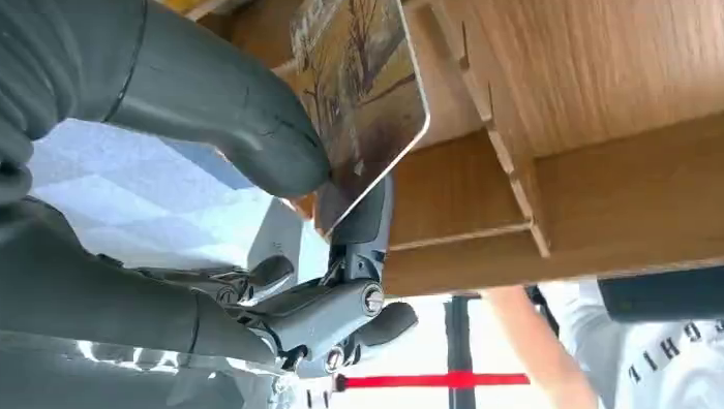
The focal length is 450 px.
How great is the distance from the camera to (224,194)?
7.028 ft

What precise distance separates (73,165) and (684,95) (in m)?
2.19

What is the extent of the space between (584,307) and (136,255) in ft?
9.55

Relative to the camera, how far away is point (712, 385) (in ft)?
2.49

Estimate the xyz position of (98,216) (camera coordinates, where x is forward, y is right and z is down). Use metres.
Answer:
(2.387, -1.452, 0.066)

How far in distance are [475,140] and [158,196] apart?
7.185 feet

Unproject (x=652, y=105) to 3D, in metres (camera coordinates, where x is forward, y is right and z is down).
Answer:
(0.211, 0.134, -0.046)

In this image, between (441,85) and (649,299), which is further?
(649,299)

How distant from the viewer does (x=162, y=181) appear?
201.6cm

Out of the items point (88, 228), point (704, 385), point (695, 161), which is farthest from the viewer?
point (88, 228)

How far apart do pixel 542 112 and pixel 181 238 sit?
109.11 inches

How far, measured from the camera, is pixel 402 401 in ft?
11.70

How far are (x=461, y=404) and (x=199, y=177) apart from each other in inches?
98.43

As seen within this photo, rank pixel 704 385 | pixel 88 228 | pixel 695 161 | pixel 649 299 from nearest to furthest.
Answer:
pixel 695 161 → pixel 649 299 → pixel 704 385 → pixel 88 228

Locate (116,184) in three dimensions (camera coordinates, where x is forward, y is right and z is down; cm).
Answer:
(204.3, -115.8, -9.5)

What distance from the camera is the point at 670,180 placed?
0.21 meters

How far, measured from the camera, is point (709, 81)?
7.84 inches

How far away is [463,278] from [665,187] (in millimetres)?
103

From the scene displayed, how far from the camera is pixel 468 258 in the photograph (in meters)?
0.24

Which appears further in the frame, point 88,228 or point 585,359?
point 88,228

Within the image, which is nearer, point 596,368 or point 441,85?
point 441,85

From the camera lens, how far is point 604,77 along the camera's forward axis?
0.20 m

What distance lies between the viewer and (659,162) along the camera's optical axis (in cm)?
21.9
